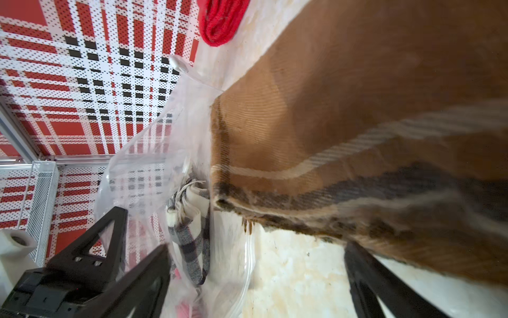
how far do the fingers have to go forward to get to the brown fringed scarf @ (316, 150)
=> 0.042 m
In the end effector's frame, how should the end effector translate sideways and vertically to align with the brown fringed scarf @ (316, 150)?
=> right by 0.039 m, up by 0.040 m
